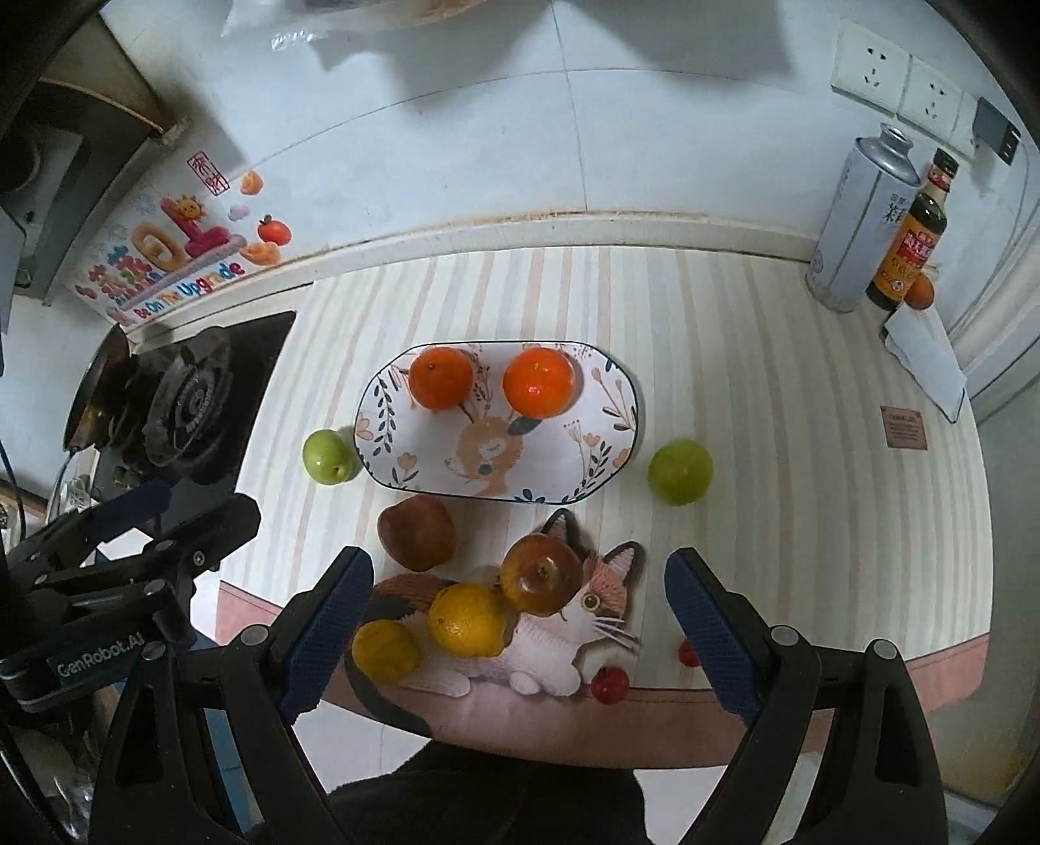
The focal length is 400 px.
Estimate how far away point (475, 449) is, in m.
0.38
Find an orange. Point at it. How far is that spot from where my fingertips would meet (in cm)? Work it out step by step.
Where the fingertips would meet: pixel (520, 553), depth ≈ 12.9 cm
Orange: pixel (539, 379), depth ≈ 34.0 cm
Forward = object depth − fingertip depth = 34.0 − 12.9 = 21.1 cm
Right of the fingertips ≈ 1.8 cm
Down from the fingertips ≈ -9.0 cm
Distance = √(forward² + right² + down²) = √(21.1² + 1.8² + (-9.0)²) = 23.0 cm
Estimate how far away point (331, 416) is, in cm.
44.6
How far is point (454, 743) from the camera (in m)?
0.29
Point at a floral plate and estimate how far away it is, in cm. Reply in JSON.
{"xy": [478, 450], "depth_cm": 38.1}
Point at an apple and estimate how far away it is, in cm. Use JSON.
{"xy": [330, 459], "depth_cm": 37.3}
